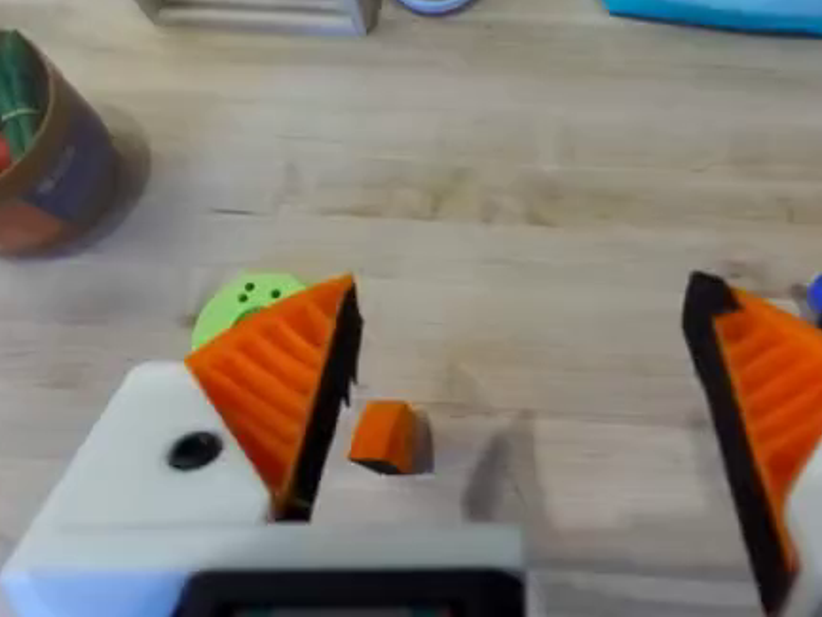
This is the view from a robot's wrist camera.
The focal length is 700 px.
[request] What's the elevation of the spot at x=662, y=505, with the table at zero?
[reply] ~0.0 cm
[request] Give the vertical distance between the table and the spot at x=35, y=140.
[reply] ~9.9 cm
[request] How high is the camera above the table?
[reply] ~45.3 cm
